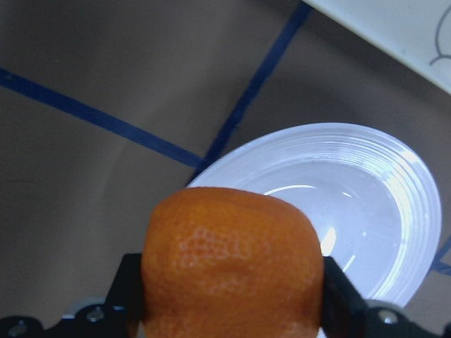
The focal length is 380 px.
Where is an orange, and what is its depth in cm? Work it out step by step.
Position in the image: (232, 259)
Opposite edges: (142, 266), (322, 266)
Apparent size = 322 - 142 = 180 px
True size ≈ 6.7 cm
Distance = focal length * true size / apparent size = 380 * 6.7 / 180 = 14.1 cm
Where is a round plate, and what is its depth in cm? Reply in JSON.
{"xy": [364, 189], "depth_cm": 28.0}
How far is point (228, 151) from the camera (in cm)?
27.0
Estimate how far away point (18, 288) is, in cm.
28.2
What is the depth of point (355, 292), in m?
0.124
